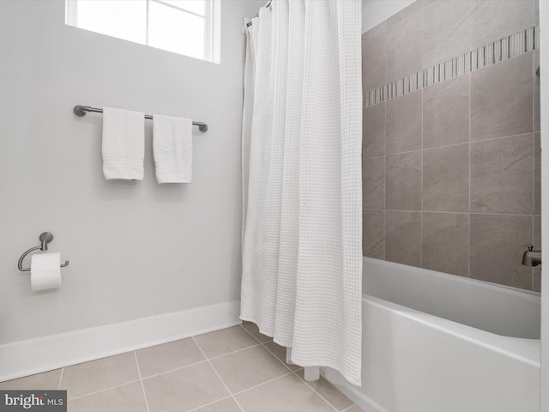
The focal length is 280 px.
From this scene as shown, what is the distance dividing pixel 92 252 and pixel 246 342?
3.36 ft

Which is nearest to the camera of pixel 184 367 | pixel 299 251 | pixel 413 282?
pixel 299 251

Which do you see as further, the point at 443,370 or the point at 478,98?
the point at 478,98

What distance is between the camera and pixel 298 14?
4.53 ft

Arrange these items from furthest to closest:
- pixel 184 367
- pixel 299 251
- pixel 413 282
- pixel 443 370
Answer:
1. pixel 413 282
2. pixel 184 367
3. pixel 299 251
4. pixel 443 370

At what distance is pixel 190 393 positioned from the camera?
4.09 feet

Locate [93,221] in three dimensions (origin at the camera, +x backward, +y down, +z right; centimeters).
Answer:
(-153, 9, -98)

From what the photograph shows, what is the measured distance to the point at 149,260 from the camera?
1.69 m

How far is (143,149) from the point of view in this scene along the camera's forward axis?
5.13ft

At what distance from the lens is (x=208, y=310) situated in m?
1.88

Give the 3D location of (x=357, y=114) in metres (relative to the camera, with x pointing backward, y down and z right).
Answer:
(-1.13, -0.37, 0.33)

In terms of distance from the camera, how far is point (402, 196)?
1841 mm

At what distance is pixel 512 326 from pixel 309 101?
4.55 feet

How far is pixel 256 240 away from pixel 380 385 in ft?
2.96

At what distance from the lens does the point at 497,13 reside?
1.41 metres

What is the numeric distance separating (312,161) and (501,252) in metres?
1.08

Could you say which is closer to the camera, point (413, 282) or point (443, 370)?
point (443, 370)

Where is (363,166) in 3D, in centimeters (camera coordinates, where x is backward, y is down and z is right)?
(-210, -30, 67)

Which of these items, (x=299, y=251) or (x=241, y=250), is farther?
(x=241, y=250)

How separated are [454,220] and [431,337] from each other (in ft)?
2.94

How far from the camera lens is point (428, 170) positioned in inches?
66.7

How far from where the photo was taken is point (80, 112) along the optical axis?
145cm

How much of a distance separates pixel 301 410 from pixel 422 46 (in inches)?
81.4
